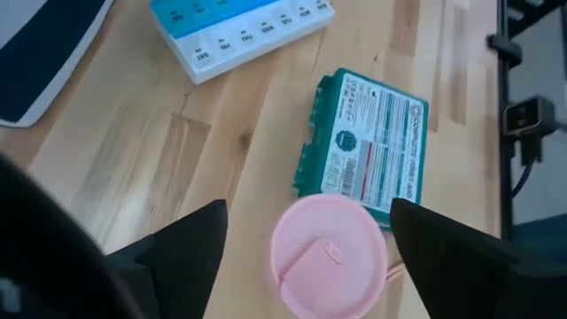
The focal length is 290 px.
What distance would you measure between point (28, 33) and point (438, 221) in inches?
10.67

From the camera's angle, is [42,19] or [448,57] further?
[448,57]

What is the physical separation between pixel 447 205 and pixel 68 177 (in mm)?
400

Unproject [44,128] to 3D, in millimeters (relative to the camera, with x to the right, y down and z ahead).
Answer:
(-219, -30, 257)

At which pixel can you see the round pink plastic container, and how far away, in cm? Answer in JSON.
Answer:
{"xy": [330, 253], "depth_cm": 20.4}

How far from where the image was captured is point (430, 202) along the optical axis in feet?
1.106

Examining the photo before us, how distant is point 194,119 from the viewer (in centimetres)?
29.5

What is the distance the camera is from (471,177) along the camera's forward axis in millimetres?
364

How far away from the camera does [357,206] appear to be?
0.217 m

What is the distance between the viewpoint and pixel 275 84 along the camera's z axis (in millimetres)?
330

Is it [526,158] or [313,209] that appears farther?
[526,158]

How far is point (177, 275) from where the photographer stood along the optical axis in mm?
67

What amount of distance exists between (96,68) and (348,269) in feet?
0.989

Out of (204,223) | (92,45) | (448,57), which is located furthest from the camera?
(448,57)

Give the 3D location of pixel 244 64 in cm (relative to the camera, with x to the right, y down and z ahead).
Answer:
(-4.6, -11.2, 32.8)

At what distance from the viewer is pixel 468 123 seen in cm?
38.8

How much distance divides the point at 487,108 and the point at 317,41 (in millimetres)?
263

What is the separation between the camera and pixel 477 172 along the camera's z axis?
0.369 meters
